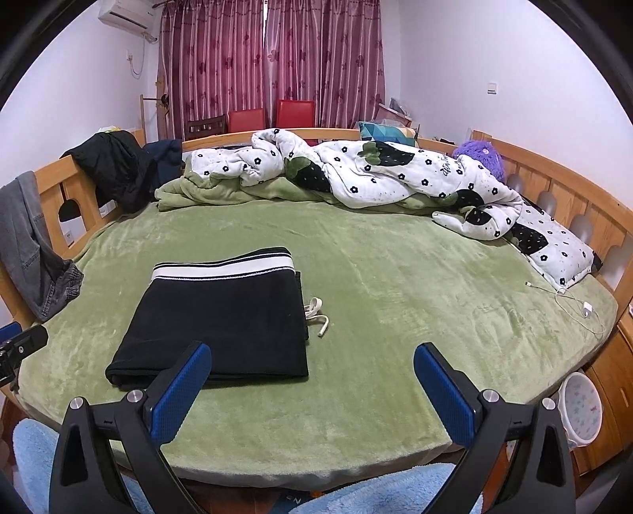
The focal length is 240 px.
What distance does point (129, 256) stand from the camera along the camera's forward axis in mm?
596

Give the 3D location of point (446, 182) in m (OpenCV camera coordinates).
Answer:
(0.471, -0.326, 0.725)

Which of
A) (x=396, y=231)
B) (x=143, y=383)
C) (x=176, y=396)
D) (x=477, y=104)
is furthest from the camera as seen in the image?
(x=477, y=104)

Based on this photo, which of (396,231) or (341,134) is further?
(341,134)

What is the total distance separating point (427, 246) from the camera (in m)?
0.643

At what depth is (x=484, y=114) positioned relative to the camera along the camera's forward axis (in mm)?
1001

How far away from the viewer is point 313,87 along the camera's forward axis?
73.66 inches

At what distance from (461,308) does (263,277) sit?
1.308 ft

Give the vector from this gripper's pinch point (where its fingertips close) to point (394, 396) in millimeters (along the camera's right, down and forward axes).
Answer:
(114, 137, 172)

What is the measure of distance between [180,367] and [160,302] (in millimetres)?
377

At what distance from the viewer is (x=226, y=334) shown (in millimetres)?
347

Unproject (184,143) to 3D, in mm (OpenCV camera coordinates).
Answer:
(-654, -663, 976)

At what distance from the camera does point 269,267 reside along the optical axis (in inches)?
17.16

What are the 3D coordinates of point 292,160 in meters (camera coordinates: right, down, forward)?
(-0.076, -0.421, 0.825)

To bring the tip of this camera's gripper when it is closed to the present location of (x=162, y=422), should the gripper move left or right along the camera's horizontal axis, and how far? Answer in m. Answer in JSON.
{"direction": "left", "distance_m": 0.055}

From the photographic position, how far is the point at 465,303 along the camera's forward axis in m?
0.443

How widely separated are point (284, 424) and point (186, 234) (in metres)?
0.647

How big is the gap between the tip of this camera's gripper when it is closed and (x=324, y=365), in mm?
241

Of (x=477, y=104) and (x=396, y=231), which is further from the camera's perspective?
(x=477, y=104)

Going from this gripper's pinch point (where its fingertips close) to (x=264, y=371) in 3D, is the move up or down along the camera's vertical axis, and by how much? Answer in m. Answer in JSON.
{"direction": "down", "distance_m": 0.095}

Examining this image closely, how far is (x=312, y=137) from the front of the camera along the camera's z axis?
1039 mm

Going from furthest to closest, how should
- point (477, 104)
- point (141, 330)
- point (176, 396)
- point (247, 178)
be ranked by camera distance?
1. point (477, 104)
2. point (247, 178)
3. point (141, 330)
4. point (176, 396)

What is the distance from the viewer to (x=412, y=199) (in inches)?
31.46

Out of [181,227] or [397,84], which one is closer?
[181,227]

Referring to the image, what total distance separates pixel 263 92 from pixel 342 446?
2599mm

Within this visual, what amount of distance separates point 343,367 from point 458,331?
229mm

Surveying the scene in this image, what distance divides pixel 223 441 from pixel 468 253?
0.745 meters
